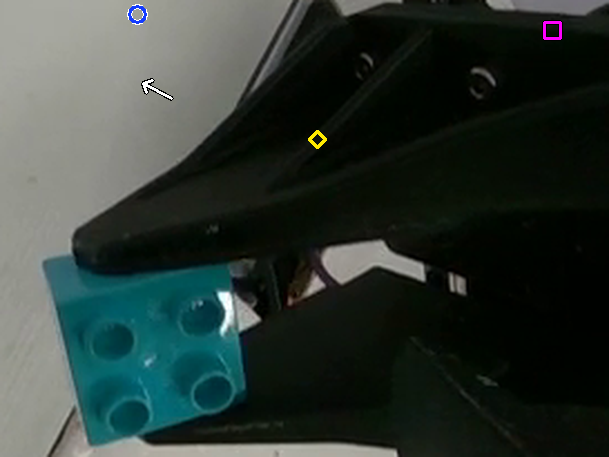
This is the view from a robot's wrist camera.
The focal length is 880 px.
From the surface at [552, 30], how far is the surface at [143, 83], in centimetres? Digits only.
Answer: 33.9
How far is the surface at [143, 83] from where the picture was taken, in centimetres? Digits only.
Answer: 46.7
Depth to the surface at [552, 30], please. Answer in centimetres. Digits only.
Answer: 15.7
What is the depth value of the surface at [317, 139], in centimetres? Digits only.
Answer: 16.2
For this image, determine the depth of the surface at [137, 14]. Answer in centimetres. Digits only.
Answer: 45.9
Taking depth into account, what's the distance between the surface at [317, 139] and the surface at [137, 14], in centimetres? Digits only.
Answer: 32.6
